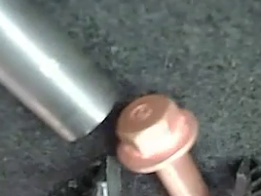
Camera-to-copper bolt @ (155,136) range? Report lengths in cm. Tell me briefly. Around 9.7 centimeters.
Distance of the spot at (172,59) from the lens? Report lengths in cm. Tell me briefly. Looks like 9.7 centimeters.
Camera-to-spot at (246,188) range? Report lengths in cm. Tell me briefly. 10.4 centimeters, roughly.
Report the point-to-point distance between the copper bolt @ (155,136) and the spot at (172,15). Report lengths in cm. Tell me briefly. 2.6 centimeters or so.
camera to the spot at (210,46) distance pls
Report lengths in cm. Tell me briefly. Roughly 9.4 centimeters.
